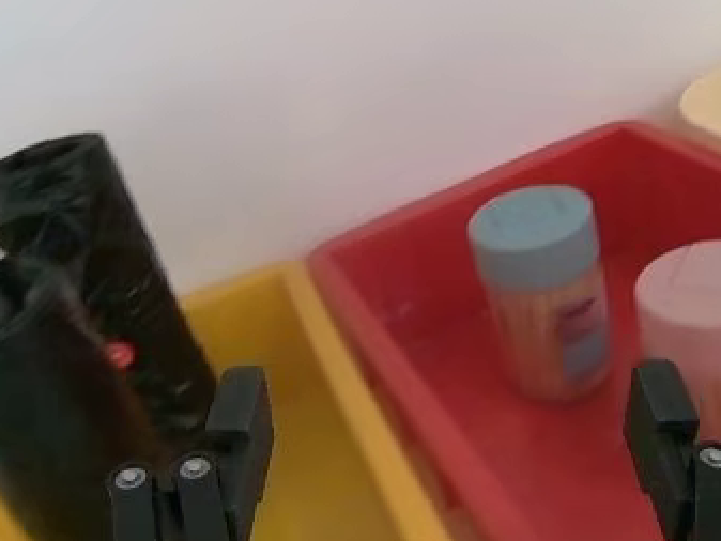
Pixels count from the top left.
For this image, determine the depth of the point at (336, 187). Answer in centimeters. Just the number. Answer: 39.8
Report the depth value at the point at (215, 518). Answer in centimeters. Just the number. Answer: 14.5
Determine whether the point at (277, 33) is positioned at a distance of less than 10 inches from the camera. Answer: no
